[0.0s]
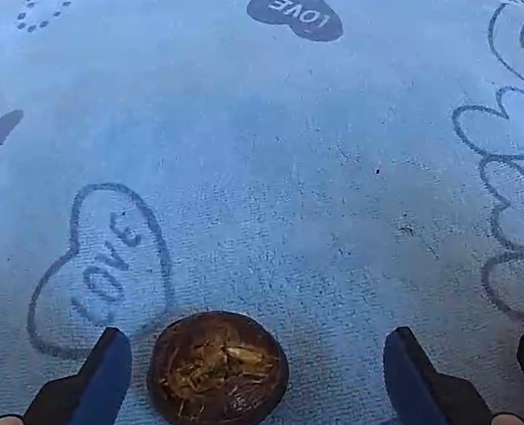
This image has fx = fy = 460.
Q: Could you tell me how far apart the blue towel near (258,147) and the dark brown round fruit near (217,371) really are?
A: 4.6 inches.
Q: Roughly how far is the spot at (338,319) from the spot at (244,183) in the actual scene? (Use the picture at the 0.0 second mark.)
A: 2.9 inches.
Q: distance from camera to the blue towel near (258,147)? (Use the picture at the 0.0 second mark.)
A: 8.4 inches.
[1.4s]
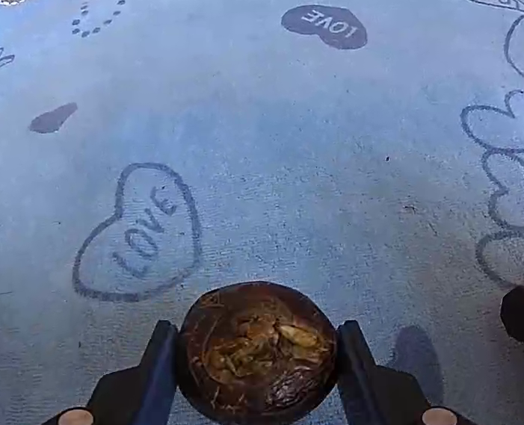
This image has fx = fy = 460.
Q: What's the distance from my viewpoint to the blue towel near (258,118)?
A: 10.0 inches.
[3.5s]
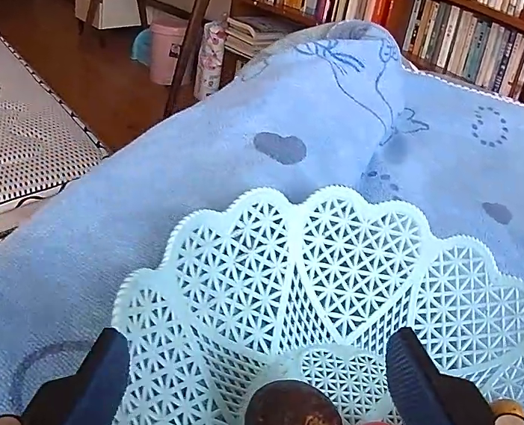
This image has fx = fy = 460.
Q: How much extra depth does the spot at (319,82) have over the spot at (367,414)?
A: 5.8 inches.
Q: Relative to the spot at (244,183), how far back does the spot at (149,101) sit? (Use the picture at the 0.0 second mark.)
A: 1.5 inches.
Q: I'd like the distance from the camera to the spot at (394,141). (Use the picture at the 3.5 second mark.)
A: 15.9 inches.
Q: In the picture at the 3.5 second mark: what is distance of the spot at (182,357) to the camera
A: 6.8 inches.
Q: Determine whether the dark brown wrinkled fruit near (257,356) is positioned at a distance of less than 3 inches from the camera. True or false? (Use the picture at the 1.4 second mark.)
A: False.
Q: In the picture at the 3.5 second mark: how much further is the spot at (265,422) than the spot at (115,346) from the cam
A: 2.1 inches.
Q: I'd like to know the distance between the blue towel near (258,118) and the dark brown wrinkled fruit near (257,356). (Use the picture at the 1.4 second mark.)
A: 6.9 inches.
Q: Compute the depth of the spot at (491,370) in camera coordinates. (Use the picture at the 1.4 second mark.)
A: 5.8 inches.
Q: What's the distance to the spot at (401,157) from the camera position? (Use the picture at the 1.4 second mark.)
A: 8.9 inches.
